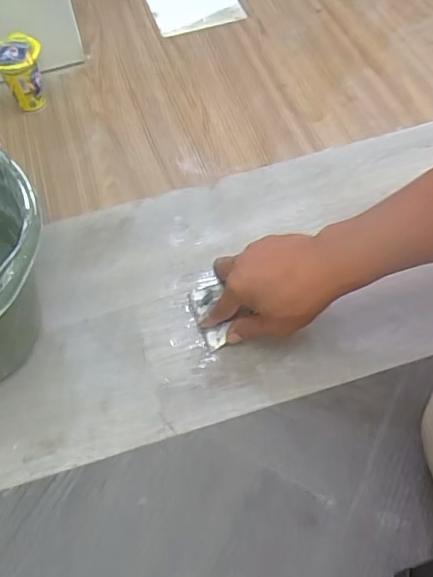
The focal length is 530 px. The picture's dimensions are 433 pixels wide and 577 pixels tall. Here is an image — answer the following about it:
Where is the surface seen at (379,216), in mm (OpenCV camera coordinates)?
(134, -60, 443)

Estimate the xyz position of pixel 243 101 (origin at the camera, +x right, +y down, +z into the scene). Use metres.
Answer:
(0.038, -0.263, 0.742)

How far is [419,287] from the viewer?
57.8cm

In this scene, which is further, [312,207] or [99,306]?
[312,207]

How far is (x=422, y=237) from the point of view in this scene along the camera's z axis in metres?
0.43

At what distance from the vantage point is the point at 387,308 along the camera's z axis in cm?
56.8

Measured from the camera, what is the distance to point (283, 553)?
45.1 centimetres

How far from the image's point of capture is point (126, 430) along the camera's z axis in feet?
1.66

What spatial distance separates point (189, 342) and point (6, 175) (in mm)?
241

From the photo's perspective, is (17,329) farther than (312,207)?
No

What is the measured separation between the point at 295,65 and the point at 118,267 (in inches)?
16.58

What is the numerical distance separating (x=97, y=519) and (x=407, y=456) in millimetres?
281

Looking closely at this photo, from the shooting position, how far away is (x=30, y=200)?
43.9 centimetres

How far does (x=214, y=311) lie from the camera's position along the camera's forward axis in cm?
52.6

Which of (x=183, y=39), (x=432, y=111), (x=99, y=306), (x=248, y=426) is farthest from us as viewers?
(x=183, y=39)

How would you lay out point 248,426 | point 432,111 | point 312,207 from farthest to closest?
point 432,111
point 312,207
point 248,426

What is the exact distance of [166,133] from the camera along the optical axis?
28.26 inches

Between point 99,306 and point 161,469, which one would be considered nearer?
point 161,469

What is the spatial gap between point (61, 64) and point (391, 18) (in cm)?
51.9

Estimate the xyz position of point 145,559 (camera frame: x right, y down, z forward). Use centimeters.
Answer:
(-6.1, 22.9, 44.7)

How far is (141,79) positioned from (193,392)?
48.5 centimetres

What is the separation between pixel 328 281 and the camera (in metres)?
0.45

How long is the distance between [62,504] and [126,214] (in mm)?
331
